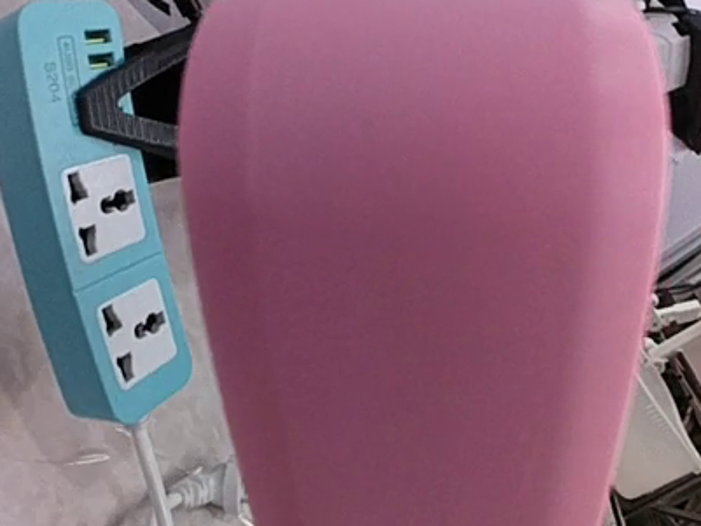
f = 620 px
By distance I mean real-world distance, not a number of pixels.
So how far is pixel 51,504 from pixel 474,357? roughly 10.9 inches
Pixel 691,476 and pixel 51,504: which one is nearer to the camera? pixel 51,504
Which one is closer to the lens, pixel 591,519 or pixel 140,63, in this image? pixel 591,519
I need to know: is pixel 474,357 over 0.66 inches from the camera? yes
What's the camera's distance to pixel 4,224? roughly 12.6 inches
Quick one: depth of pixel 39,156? roughly 7.2 inches
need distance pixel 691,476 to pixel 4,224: roughly 39.7 inches
